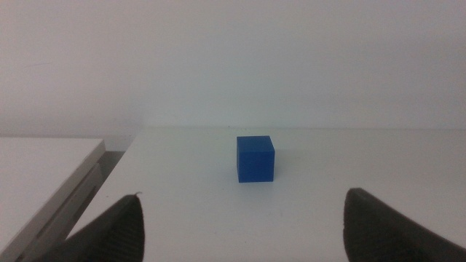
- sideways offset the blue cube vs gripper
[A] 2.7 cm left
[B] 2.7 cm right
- B
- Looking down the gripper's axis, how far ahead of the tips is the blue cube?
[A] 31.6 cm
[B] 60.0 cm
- A
